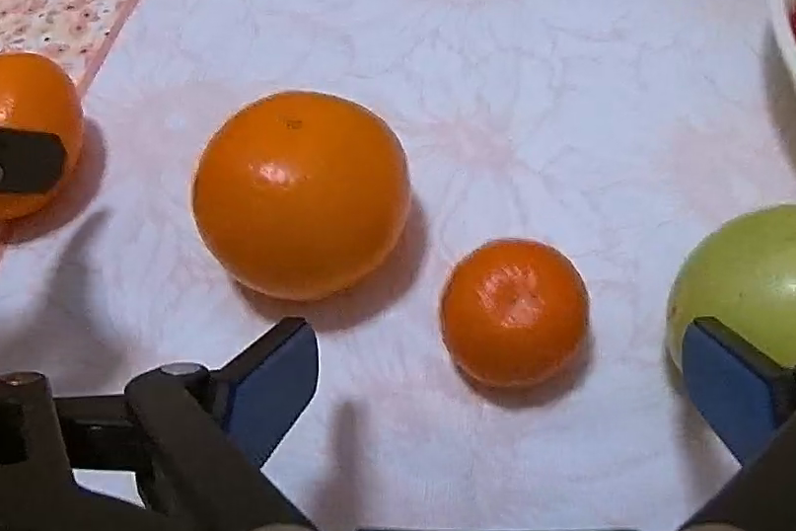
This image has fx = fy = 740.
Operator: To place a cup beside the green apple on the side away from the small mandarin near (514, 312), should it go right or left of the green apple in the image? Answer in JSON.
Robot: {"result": "right"}
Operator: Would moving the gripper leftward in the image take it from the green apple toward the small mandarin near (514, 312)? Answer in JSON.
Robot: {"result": "yes"}
